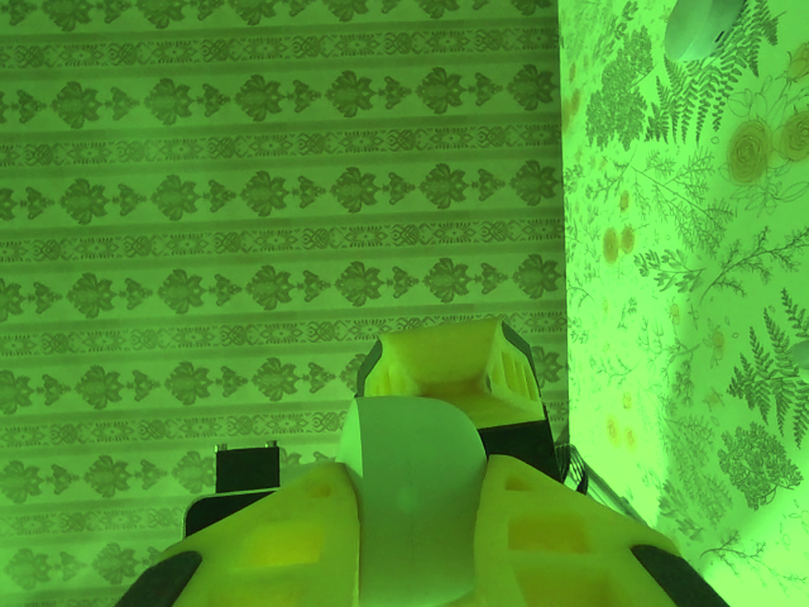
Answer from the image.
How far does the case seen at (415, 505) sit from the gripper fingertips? ~0.012 m
